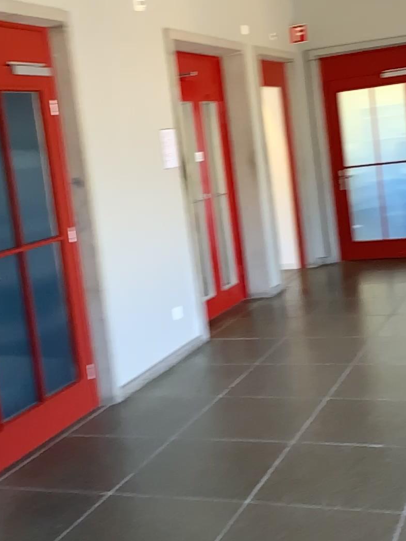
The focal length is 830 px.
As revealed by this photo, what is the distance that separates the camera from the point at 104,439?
15.1 ft

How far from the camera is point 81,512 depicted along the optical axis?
372 centimetres

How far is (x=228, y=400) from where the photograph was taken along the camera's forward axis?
498 centimetres

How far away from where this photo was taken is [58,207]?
16.2 feet

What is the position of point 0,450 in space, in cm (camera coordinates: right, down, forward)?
(-102, 91, 430)

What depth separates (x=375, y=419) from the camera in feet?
14.3

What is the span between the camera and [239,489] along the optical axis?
3751 millimetres

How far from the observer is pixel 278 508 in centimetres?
351

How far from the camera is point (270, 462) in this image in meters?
4.00

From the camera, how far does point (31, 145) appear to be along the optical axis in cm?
473
